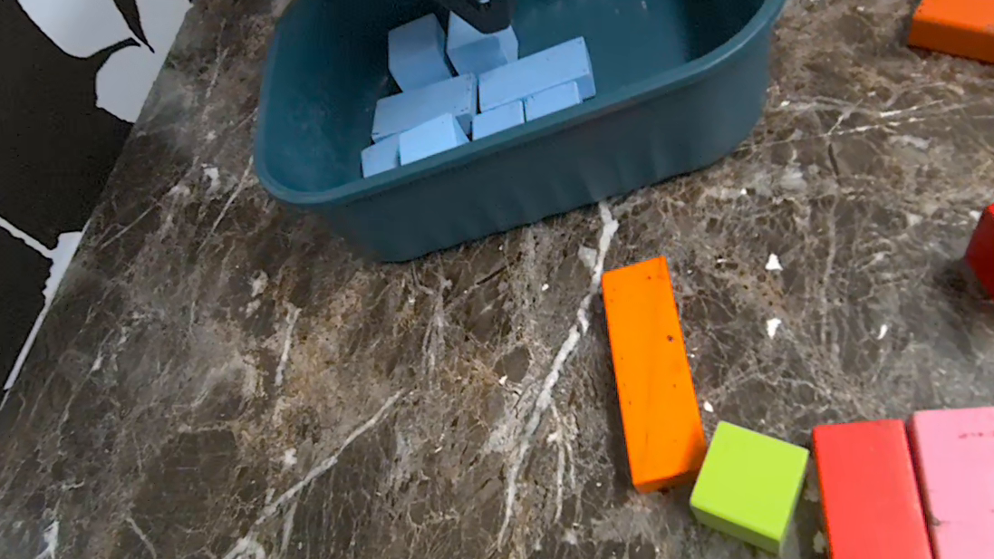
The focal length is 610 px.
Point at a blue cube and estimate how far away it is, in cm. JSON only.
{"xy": [483, 53], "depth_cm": 32.6}
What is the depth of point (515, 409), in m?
0.266
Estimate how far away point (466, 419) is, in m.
0.271
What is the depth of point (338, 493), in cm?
27.5
